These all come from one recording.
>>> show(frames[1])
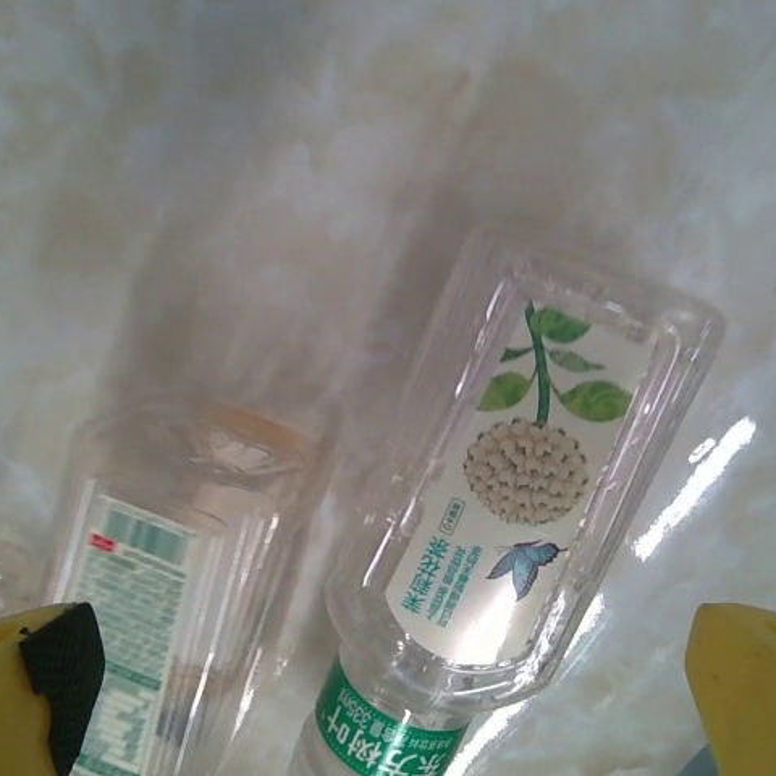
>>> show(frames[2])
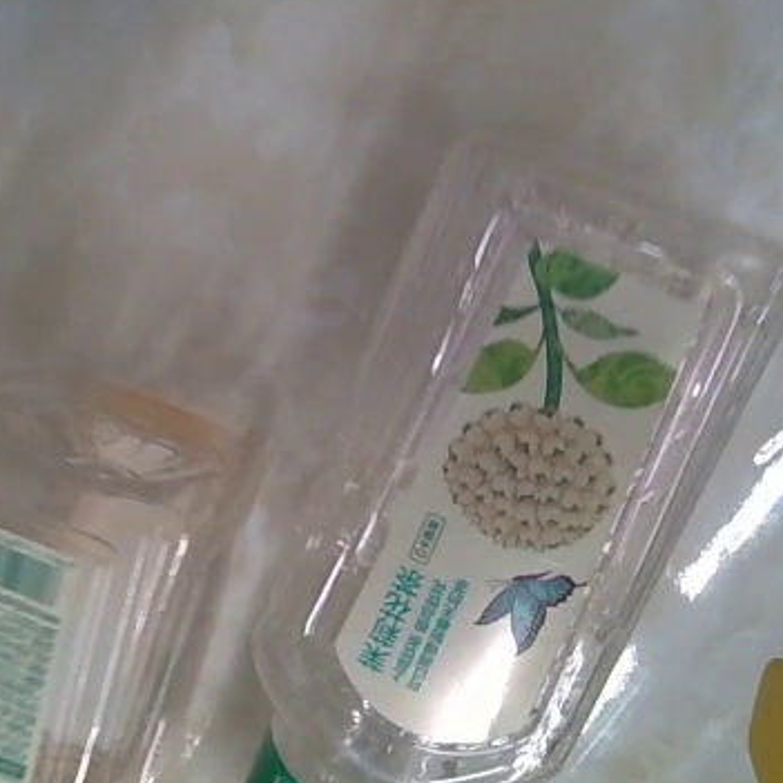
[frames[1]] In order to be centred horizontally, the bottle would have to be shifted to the left.
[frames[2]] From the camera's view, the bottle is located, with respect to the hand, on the right.
